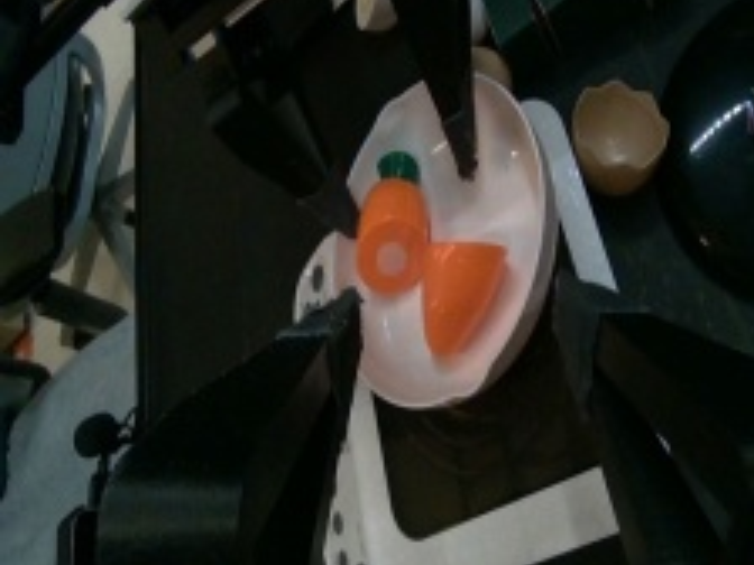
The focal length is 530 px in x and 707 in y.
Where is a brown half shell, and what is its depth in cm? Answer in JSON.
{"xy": [617, 132], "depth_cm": 21.2}
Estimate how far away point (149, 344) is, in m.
0.366
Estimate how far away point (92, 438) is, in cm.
33.6
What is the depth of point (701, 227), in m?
0.201
